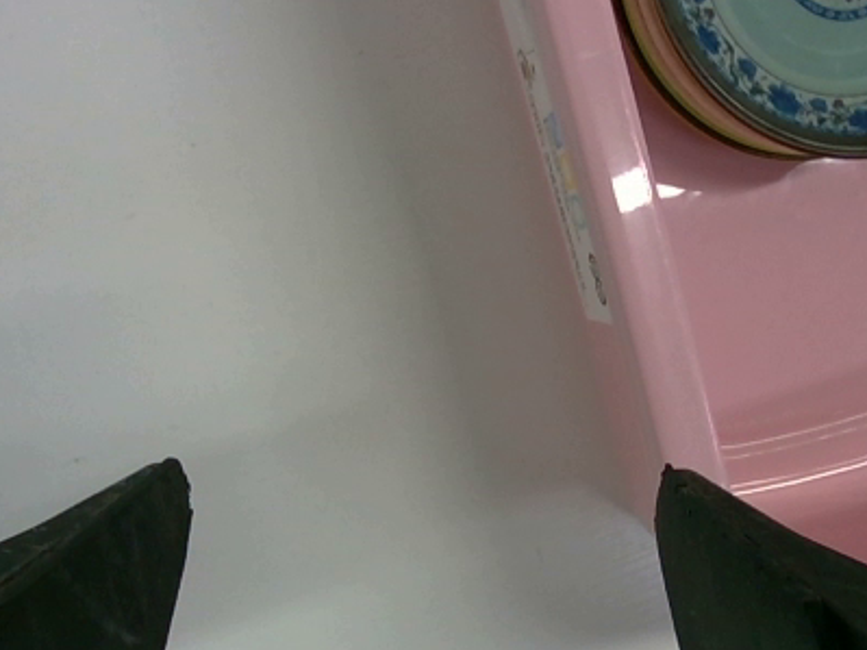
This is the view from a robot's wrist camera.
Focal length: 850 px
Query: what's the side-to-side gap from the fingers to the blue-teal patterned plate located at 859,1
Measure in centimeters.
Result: 14.3 to the right
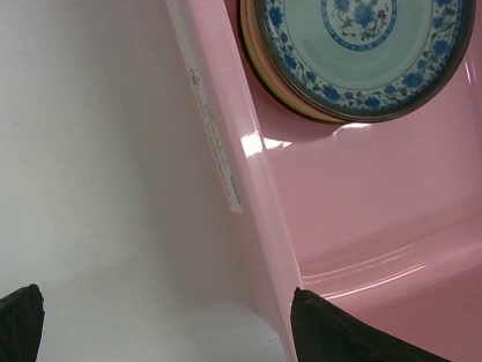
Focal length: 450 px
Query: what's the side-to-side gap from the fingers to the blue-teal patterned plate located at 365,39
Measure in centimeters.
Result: 12.3 to the right
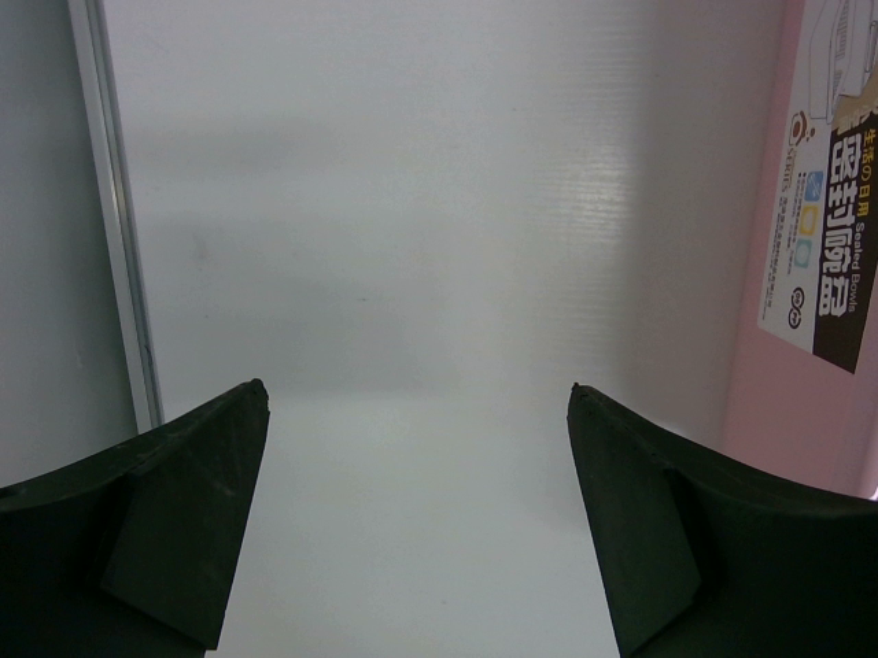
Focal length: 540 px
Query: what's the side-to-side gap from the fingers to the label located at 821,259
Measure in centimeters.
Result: 15.4 to the right
